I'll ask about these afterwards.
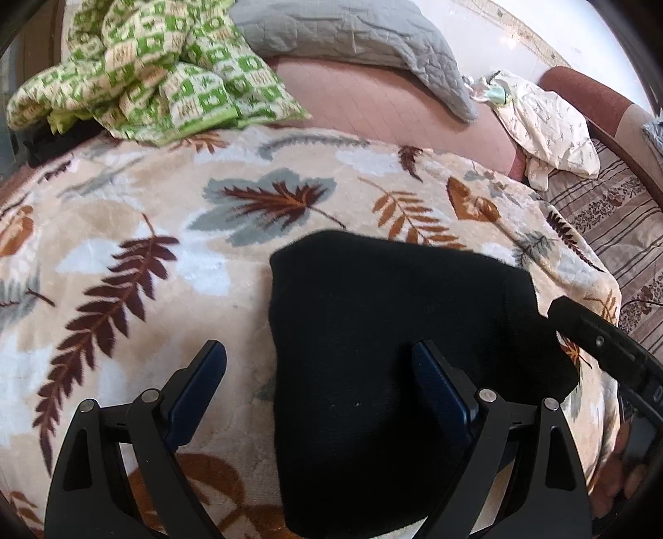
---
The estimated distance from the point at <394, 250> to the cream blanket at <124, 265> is 20 cm.
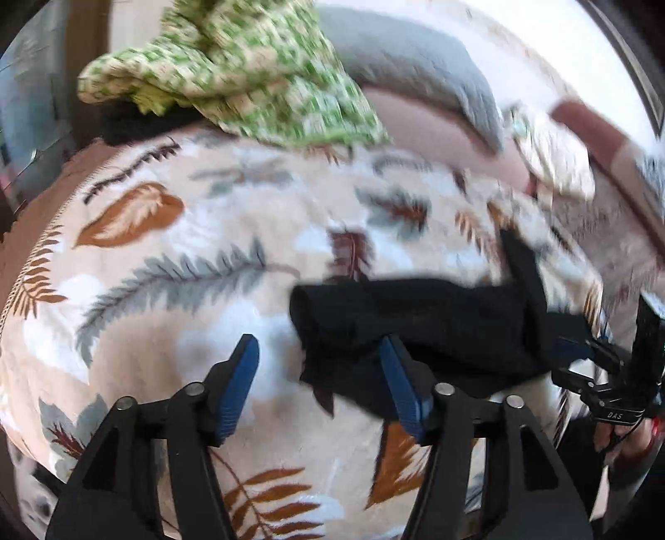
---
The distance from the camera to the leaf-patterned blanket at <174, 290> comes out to 20 cm.
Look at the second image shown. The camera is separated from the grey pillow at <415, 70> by 43 cm.
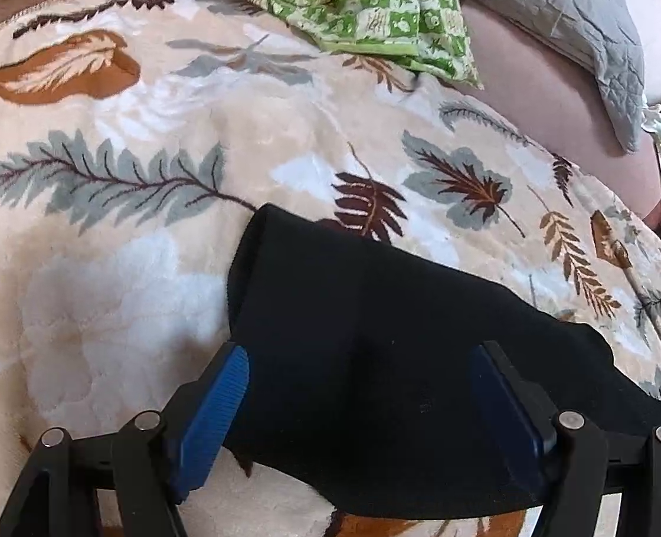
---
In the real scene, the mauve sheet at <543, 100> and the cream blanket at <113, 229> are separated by 67 cm, point to point.
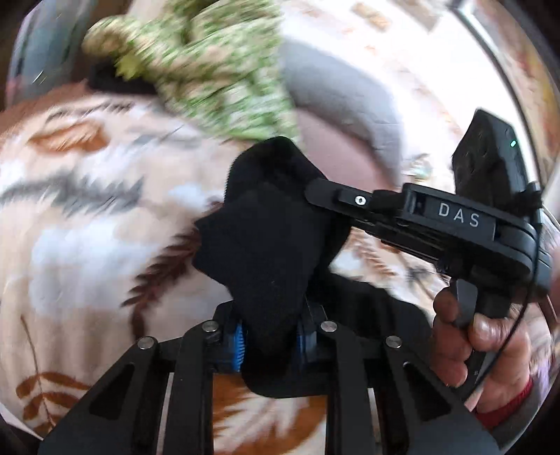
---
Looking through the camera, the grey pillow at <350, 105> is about 51 cm away.
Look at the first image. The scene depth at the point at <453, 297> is 13 cm.
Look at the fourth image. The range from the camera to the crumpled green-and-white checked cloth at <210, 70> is 34 cm.
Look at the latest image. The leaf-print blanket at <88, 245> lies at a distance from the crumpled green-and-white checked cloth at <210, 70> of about 40 cm.
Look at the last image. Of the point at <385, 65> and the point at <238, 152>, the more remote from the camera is the point at <385, 65>.
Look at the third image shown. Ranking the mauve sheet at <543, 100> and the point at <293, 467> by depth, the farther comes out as the mauve sheet at <543, 100>.
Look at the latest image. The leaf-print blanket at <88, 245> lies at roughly 13 cm from the camera.
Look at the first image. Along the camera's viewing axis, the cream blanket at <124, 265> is 16 cm out.
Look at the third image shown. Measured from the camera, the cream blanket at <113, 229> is 16 cm away.
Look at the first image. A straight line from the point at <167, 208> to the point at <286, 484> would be 25 cm long.
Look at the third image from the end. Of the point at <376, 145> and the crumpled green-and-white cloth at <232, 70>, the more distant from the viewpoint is the point at <376, 145>.
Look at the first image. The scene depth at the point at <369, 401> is 10 cm.
